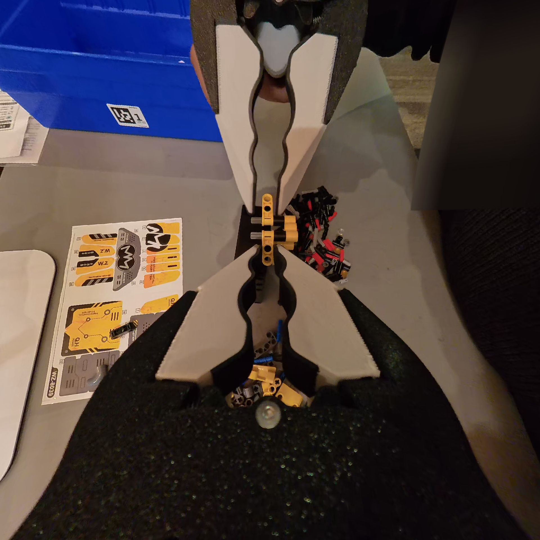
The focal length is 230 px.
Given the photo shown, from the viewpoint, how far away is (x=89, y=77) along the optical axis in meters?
0.251

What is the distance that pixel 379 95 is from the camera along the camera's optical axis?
1.290ft

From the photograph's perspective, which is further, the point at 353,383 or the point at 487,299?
the point at 487,299

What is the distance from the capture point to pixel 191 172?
314 millimetres

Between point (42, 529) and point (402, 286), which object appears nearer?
point (42, 529)

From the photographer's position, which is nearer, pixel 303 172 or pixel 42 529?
pixel 42 529

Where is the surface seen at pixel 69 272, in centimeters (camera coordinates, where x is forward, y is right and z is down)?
(25.6, -22.7, 0.3)

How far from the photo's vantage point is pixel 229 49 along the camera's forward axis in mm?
125

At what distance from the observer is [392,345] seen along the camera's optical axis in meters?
0.073

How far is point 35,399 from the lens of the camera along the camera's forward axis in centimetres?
21.3

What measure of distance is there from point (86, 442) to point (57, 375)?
24.7 cm

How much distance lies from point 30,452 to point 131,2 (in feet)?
1.876

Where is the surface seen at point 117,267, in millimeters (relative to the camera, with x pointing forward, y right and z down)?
(262, -176, -3)

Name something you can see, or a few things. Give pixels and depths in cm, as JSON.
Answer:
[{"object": "blue bin", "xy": [102, 73], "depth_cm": 24.5}, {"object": "grey table", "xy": [131, 181], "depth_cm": 30.3}]

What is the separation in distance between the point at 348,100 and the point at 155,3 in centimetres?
32.5

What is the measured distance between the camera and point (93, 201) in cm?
28.8

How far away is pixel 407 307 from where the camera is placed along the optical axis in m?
0.267

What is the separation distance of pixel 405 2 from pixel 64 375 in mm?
468
